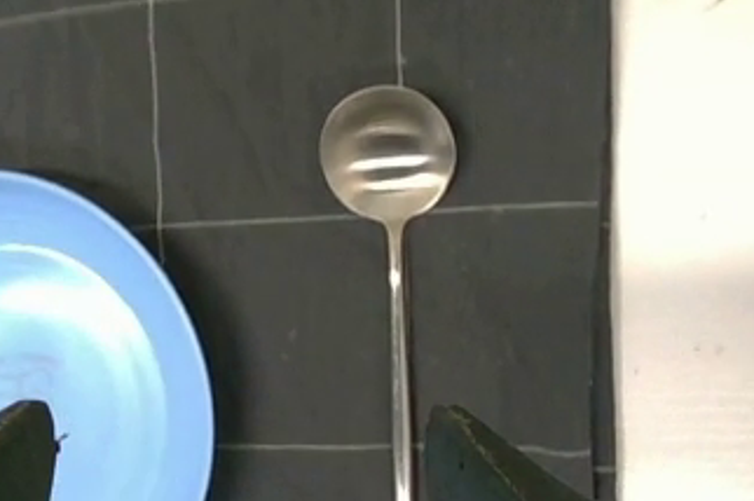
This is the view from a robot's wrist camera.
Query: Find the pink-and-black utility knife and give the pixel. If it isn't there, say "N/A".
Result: N/A
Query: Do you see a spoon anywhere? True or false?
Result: True
